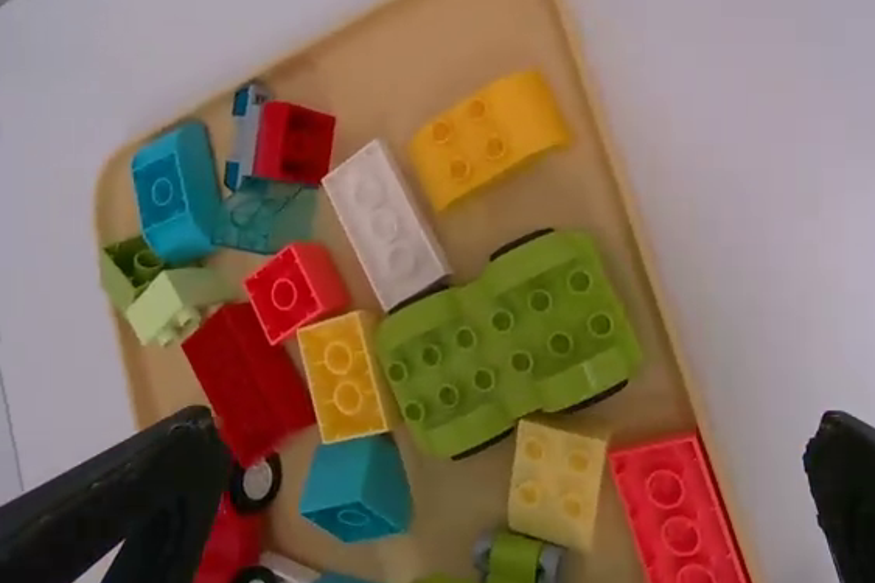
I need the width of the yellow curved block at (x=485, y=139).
32 millimeters.
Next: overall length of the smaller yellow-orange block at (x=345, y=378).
48 millimeters.
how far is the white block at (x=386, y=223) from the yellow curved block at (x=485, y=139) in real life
57 millimeters.
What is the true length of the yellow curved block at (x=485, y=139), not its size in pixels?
60 millimeters.
